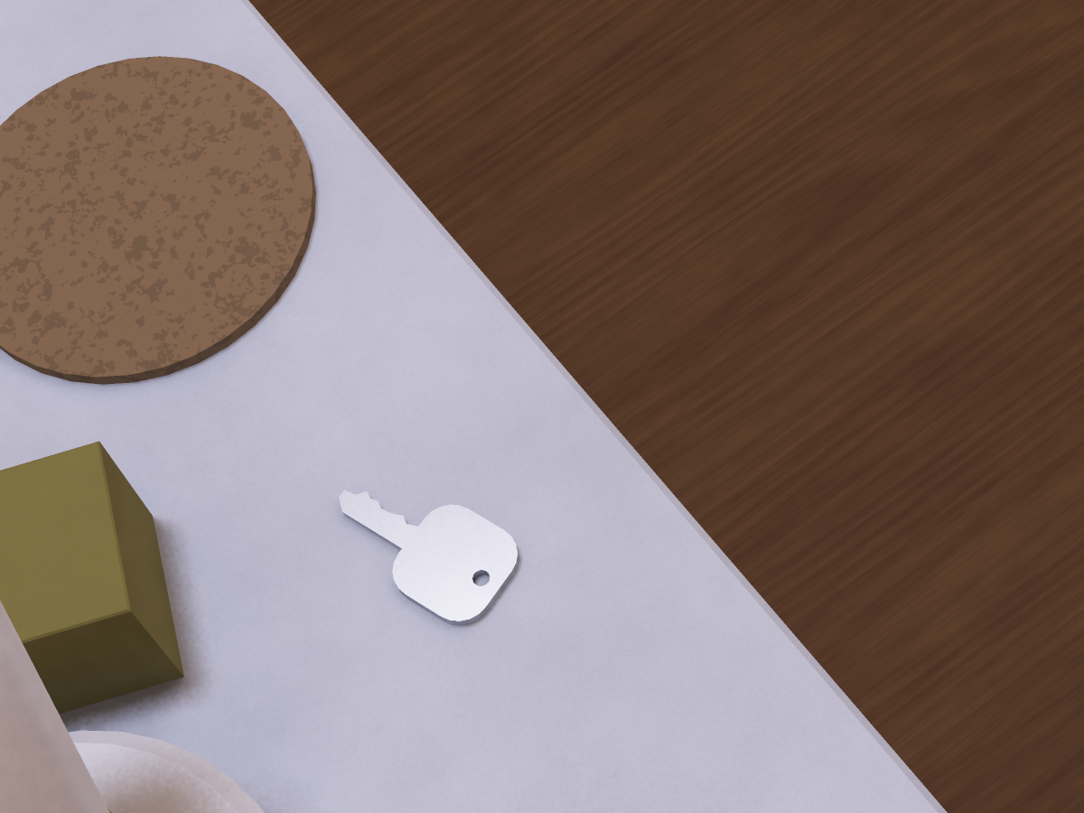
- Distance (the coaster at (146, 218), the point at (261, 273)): 36 mm
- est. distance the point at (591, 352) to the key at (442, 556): 1037 mm
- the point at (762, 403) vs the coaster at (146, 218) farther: The point at (762, 403)
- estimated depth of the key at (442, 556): 509 mm
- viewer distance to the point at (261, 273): 549 mm
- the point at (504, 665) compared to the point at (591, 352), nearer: The point at (504, 665)
